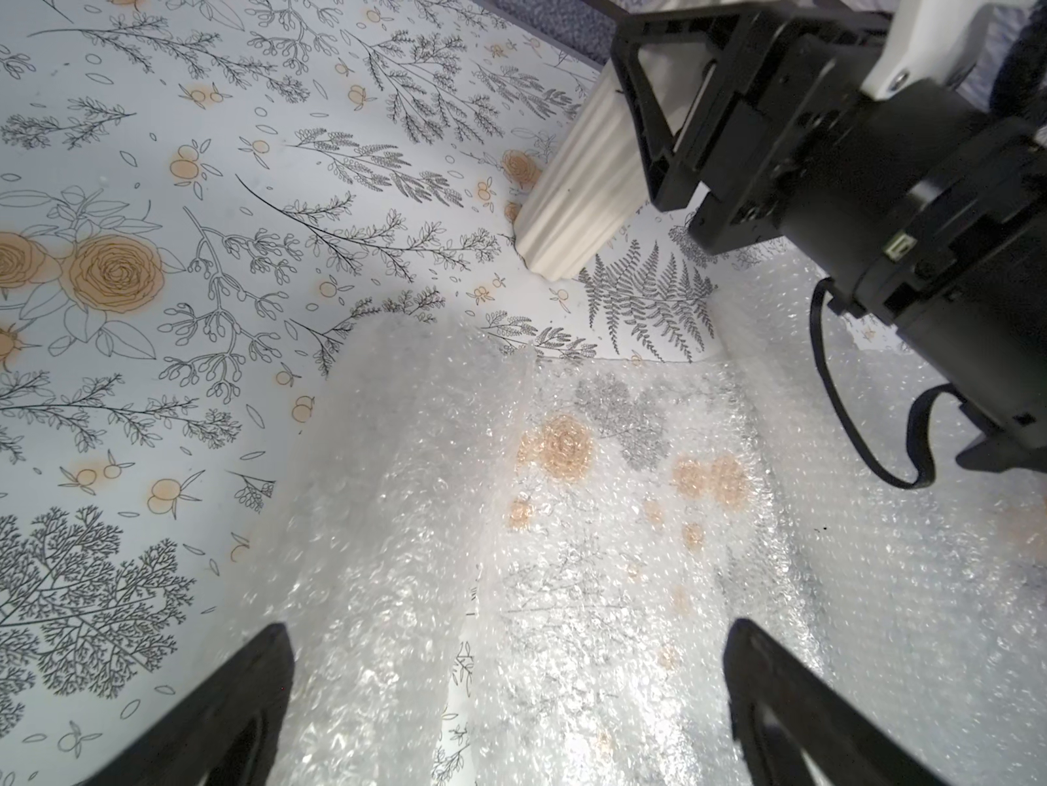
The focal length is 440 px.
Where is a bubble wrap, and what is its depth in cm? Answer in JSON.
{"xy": [363, 566], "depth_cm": 16.2}
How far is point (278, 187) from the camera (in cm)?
25.9
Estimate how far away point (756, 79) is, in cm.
13.9
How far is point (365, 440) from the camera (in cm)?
17.7
